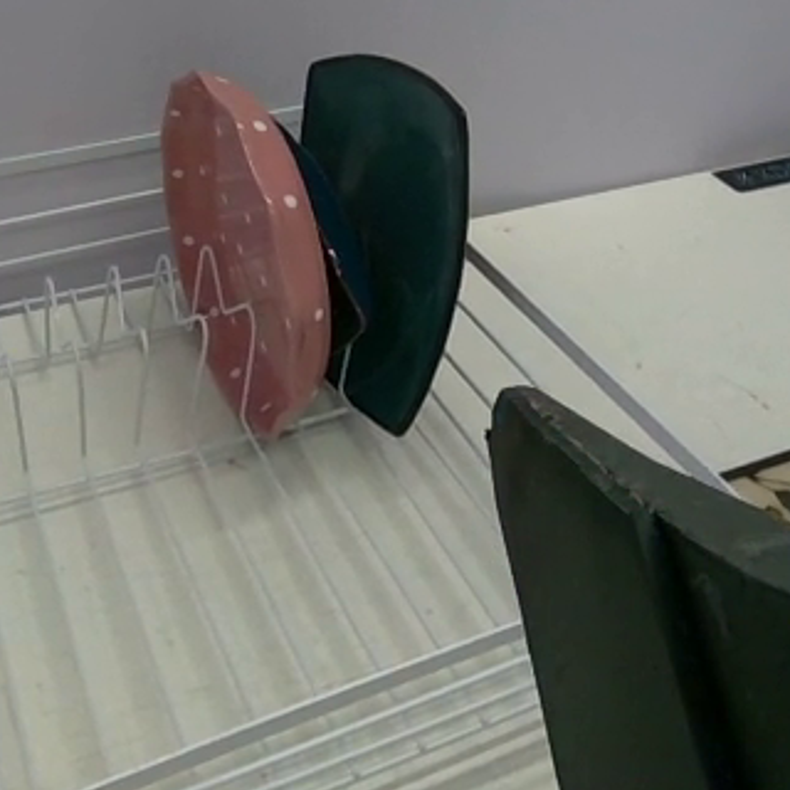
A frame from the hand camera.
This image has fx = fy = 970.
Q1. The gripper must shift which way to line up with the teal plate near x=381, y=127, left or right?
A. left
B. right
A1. B

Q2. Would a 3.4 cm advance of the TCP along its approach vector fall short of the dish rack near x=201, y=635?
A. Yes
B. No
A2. A

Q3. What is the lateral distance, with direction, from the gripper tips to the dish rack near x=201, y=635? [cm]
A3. 2.0 cm to the left

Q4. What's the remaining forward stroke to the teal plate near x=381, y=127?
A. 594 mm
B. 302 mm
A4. B

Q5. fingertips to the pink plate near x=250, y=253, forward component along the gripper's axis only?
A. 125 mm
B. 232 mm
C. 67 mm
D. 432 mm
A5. B

